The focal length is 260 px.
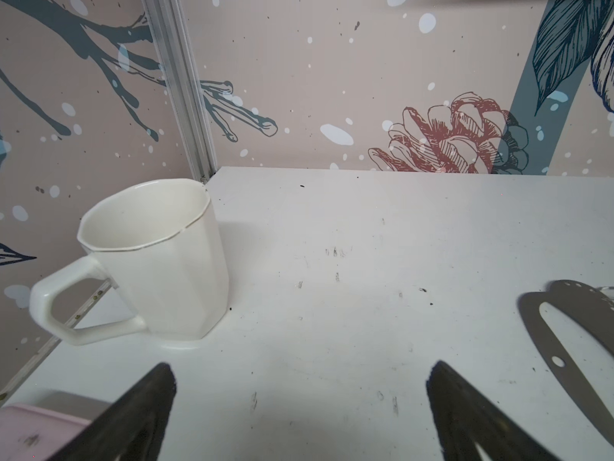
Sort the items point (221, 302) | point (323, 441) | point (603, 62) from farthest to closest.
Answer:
point (603, 62) > point (221, 302) > point (323, 441)

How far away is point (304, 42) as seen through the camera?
0.413 metres

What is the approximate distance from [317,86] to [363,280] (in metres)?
0.332

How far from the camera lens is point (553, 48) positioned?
0.383 m

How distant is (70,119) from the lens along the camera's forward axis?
0.938ft

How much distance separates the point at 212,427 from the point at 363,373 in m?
0.112

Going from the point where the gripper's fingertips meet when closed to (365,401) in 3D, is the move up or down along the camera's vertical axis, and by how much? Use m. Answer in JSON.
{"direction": "down", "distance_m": 0.063}

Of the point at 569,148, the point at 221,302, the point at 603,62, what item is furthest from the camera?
the point at 569,148

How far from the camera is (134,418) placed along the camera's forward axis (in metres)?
0.073

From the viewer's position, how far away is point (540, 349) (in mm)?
212

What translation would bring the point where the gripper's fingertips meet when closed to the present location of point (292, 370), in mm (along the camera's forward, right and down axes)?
(107, -8, 52)

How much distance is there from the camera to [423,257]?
295 millimetres

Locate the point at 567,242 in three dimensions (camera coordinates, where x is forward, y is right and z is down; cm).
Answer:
(30.9, 30.0, 1.3)

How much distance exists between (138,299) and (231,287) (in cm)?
10.3

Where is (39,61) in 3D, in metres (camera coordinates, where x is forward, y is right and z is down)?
(0.253, -0.274, -0.162)

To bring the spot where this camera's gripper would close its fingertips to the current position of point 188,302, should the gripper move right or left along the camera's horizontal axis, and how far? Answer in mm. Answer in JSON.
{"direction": "left", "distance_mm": 85}

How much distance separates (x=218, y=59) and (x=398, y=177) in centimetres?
36.4

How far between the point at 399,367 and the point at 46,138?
0.400 meters

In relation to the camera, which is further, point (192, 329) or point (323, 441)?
point (192, 329)

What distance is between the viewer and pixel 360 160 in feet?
1.650

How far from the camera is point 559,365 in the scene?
203 millimetres

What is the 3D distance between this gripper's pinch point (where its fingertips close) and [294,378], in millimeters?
117

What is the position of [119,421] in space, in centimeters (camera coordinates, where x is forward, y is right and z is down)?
(6.8, -4.9, 4.7)

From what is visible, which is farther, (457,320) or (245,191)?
(245,191)

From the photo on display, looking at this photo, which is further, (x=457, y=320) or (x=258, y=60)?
(x=258, y=60)

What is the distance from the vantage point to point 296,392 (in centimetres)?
19.0

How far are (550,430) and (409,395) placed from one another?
8.4cm
